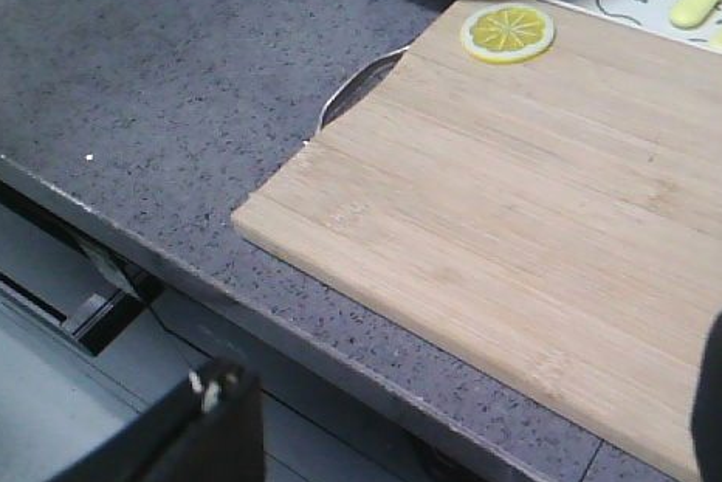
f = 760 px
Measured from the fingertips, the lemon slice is 382 millimetres away.
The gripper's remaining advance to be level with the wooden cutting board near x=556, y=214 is 256 millimetres.
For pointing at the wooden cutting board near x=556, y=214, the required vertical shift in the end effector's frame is down.
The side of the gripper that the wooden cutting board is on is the right.
